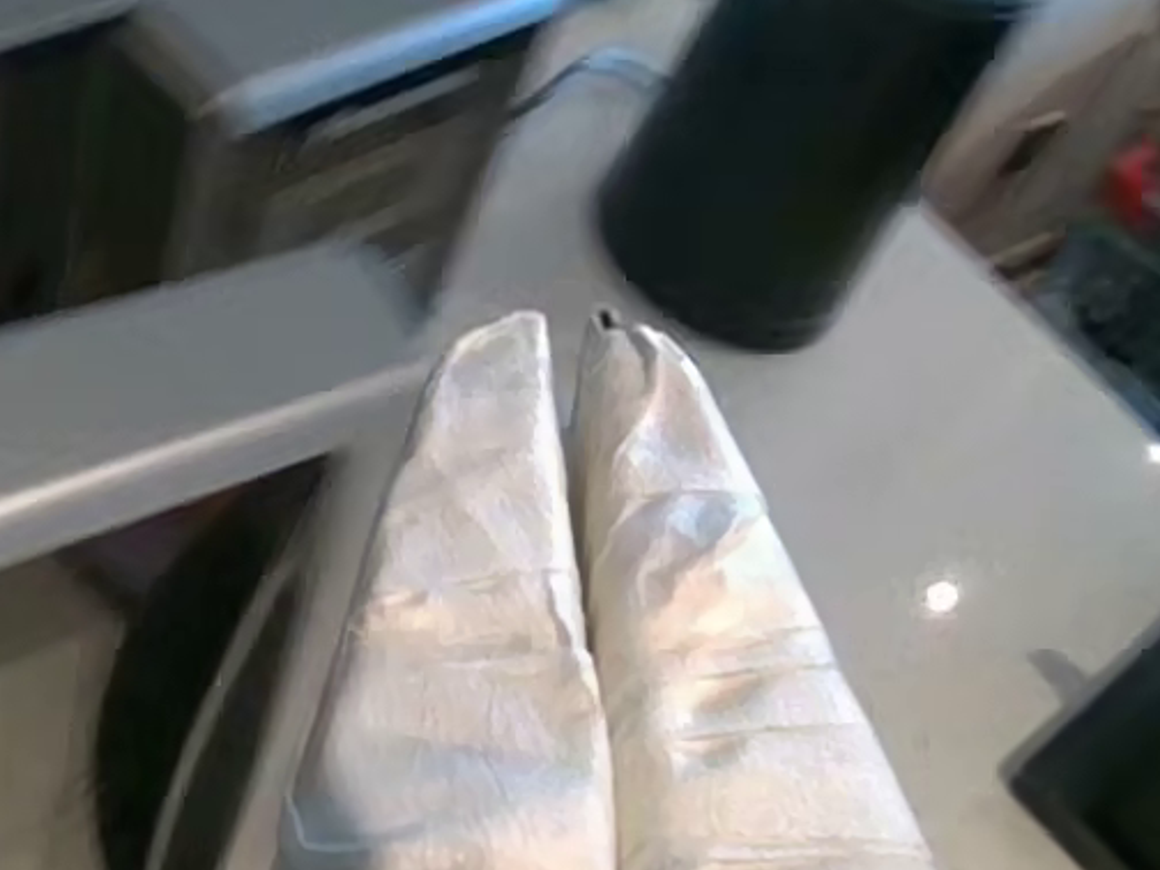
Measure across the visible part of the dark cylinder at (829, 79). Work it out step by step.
True size ≈ 11.0 cm
Opposite edges: (712, 11), (935, 140)
Size in the image = sqrt((935 - 712)^2 + (140 - 11)^2) = 258 px
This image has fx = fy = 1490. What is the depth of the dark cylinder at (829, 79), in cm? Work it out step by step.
Depth = focal length * true size / size in the image = 1490 * 11.0 / 258 = 63.5 cm
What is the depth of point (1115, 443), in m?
0.761
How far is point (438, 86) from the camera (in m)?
0.325
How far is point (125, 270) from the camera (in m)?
0.313
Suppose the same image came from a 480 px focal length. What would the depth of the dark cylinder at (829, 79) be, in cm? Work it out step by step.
Depth = focal length * true size / size in the image = 480 * 11.0 / 258 = 20.5 cm
